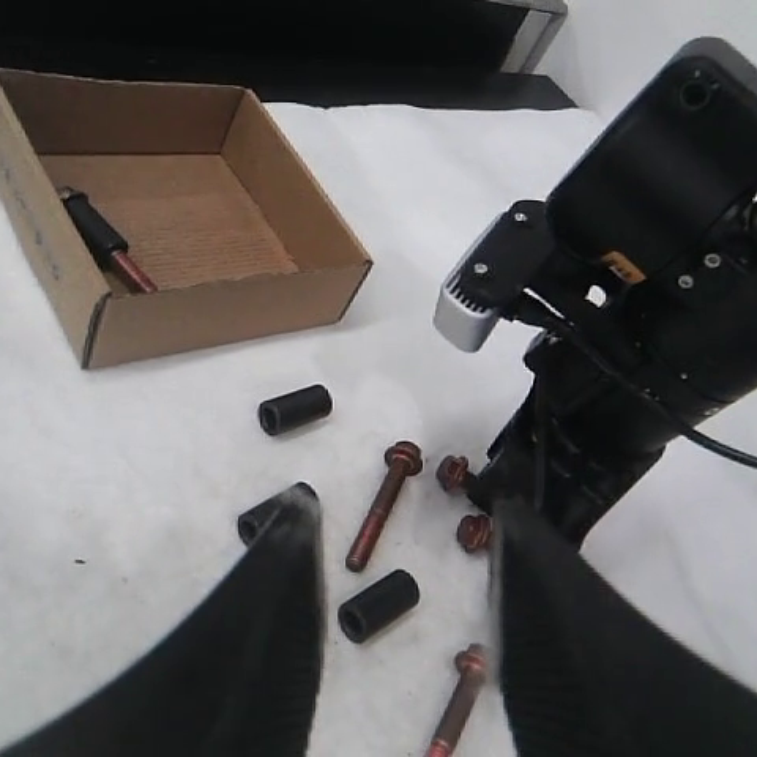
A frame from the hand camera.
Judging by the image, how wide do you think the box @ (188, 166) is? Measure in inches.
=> 6.1 inches wide.
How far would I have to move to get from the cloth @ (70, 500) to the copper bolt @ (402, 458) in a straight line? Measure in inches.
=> Somewhere around 5.9 inches.
